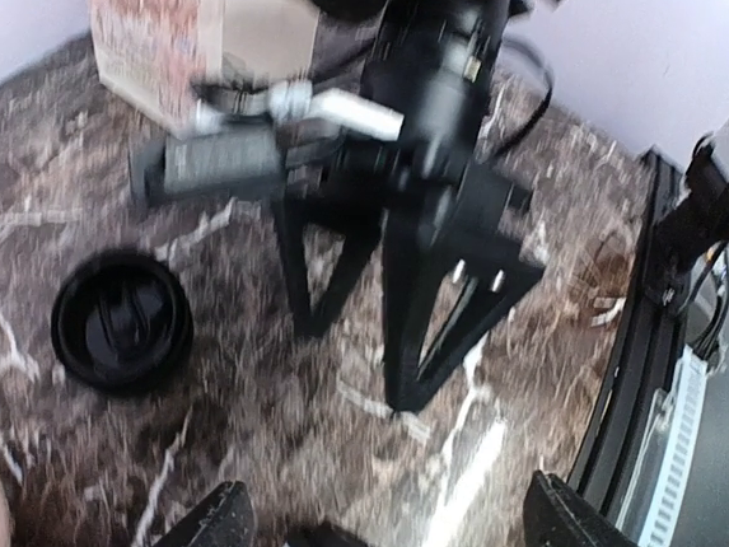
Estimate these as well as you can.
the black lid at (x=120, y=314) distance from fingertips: 21.8 centimetres
